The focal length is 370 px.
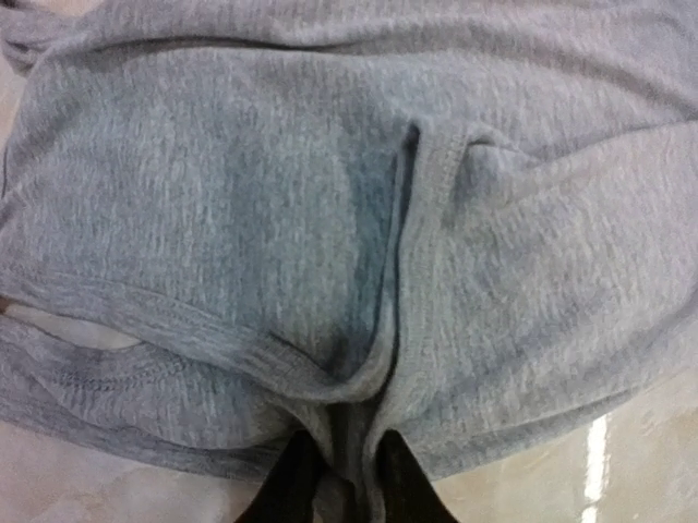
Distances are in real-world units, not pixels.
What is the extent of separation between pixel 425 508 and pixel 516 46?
0.480 ft

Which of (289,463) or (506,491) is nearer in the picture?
(289,463)

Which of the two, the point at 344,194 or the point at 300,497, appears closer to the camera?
the point at 300,497

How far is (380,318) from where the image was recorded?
9.7 cm

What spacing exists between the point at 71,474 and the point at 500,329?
15.3cm

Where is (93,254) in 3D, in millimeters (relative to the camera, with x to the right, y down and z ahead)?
(-84, 0, 103)

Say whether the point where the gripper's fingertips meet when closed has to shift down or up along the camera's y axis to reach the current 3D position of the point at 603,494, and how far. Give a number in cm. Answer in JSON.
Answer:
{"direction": "down", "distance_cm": 3.3}

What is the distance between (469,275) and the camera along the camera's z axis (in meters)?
0.101

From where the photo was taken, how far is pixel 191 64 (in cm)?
10.9

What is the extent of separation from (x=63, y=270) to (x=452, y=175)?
5.13 inches

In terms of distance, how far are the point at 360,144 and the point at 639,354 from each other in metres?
0.118

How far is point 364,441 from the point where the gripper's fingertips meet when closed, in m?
0.005

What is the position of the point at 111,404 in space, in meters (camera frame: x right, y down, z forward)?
(-0.074, 0.047, 0.094)

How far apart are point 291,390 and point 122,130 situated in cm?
10.4

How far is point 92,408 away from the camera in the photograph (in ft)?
0.307

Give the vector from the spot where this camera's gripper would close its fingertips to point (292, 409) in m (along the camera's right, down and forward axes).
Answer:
(-0.015, -0.011, 0.002)

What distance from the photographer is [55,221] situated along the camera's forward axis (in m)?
0.105

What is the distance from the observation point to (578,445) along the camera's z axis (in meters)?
0.096

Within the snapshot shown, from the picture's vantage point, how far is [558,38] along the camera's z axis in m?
0.113

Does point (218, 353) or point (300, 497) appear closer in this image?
point (300, 497)

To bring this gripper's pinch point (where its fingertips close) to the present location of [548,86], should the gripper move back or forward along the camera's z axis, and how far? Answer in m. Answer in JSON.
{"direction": "forward", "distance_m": 0.021}

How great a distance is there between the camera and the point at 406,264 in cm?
10.0

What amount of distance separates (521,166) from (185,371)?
0.386 feet

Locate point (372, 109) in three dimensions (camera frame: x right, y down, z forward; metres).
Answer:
(0.008, -0.045, 0.108)

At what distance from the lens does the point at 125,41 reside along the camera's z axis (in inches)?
3.96
